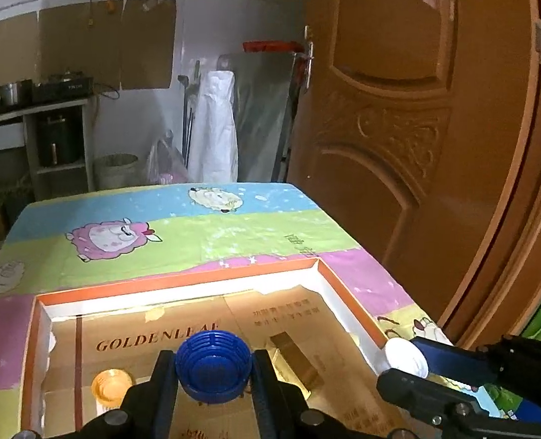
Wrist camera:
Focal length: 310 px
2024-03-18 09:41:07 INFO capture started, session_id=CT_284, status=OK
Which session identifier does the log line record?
CT_284
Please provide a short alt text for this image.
A shallow open box rests on a pastel, cartoon-patterned surface in front of a carved wooden door.
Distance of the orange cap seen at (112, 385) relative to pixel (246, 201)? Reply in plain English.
I'd say 40.3 centimeters.
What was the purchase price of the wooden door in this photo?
The photo cannot show that.
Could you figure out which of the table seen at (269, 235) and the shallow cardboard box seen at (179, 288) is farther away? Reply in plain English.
I think the table.
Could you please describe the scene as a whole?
A shallow brown box with pale edges sits on a surface covered with a colourful cartoon print, and dark gripper parts with round tips reach in from the bottom of the view. Behind it are a carved wooden door on the right, a pale hanging item near the middle and a dark stand on the left.
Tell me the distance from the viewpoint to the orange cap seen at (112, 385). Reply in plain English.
Roughly 17.3 centimeters from the viewpoint.
